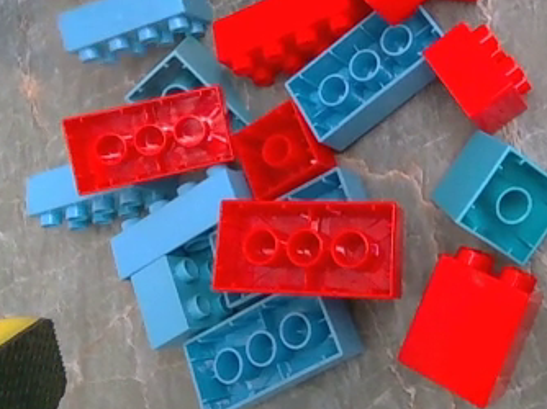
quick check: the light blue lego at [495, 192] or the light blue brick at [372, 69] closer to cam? the light blue lego
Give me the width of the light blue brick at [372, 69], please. 3.6 centimeters
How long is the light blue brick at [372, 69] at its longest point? 6.5 centimeters
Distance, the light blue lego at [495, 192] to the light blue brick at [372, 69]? 7.5 centimeters
